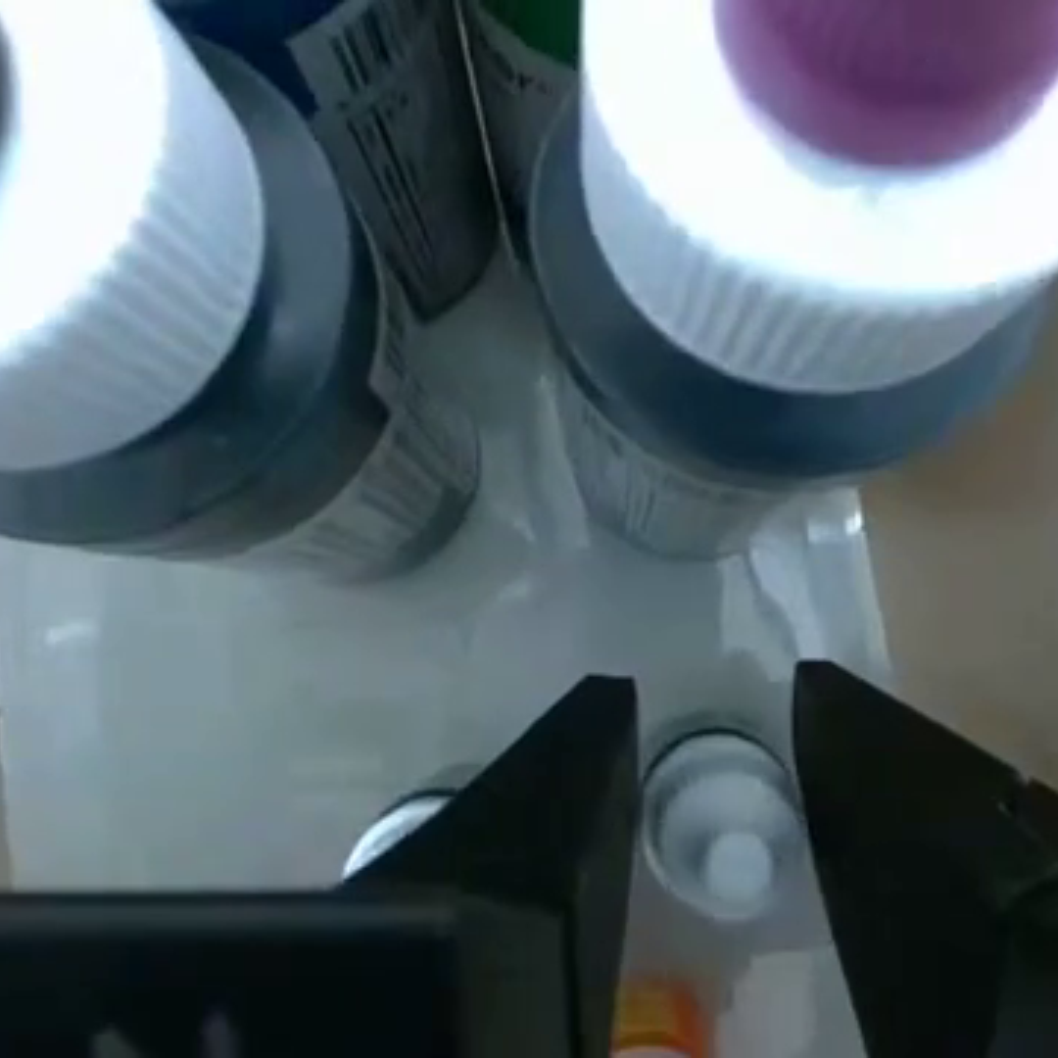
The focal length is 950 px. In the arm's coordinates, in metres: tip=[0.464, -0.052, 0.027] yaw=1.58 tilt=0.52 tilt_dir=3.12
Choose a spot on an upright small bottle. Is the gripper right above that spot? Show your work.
Upright small bottle: pixel (715, 824)
Where the gripper would land: (698, 694)
Error right in the image ≈ -0.001 m
Error up in the image ≈ -0.013 m
Image right, in the arm's axes = (cos(yaw), sin(yaw)) = (cos(1.58), sin(1.58)) = (-0.009, 1.000)
Image up, in the arm's axes = (-sin(yaw), cos(yaw)) = (-1.000, -0.009)
Move = error right · image right + error up · image up = -0.001 · (-0.009, 1.000) + (-0.013) · (-1.000, -0.009) = (0.013, -0.001) m
Target = tip + move = (0.464, -0.052) + (0.013, -0.001) = (0.477, -0.053) m
Length of the move = √(0.013² + (-0.001)²) = 0.013 m
Lined up (within 0.02 m)? 0.013 < 0.02, so yes
